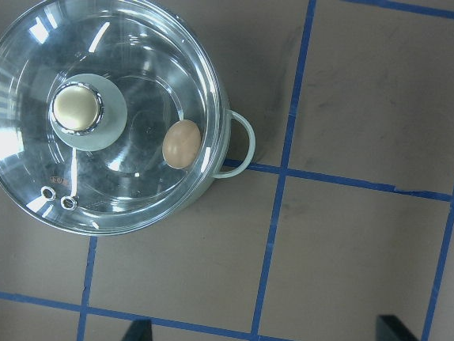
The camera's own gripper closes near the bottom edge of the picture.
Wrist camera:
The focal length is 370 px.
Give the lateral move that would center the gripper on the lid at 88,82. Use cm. 14 centimeters left
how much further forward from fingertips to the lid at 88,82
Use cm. approximately 17 centimeters
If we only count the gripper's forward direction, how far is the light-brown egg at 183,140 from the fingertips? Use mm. approximately 271 millimeters
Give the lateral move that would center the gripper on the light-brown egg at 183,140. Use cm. 7 centimeters left
